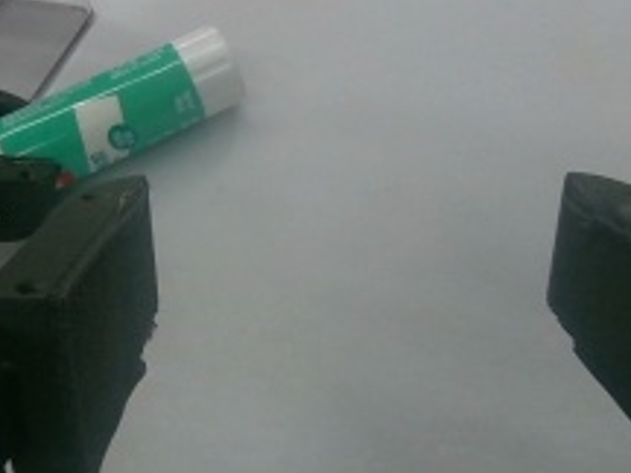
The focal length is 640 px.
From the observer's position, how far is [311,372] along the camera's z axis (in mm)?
161

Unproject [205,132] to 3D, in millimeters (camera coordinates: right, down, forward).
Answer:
(-35, -34, 204)

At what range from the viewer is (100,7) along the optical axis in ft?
0.794

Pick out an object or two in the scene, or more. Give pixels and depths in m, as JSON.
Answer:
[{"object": "glue stick", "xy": [115, 103], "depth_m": 0.183}]

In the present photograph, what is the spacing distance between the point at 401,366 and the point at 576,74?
114 mm

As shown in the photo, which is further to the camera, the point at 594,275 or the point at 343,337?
the point at 343,337

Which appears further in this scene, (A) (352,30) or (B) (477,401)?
(A) (352,30)

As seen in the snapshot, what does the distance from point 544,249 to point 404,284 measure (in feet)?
0.129

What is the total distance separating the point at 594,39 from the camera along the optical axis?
0.690 feet

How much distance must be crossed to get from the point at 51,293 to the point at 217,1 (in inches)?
7.68

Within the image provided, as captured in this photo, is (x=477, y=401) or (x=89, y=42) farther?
(x=89, y=42)

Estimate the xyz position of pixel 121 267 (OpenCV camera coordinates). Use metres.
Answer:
(-0.026, 0.004, 0.085)

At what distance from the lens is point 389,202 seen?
184 mm

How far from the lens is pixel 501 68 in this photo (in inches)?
8.15

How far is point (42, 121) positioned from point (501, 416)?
14.6 centimetres

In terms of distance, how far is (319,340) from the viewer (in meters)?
0.165

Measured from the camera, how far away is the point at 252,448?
0.499 ft

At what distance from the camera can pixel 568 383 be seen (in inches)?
6.03
